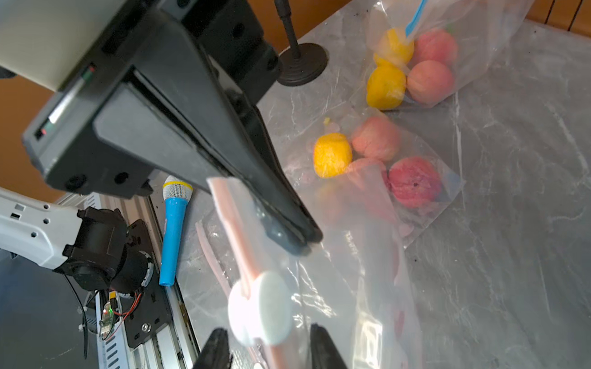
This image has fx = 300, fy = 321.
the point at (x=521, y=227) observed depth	382 mm.
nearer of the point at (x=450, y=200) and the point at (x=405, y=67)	The point at (x=450, y=200).
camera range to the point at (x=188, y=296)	448 mm.
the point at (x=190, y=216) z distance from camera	524 mm.
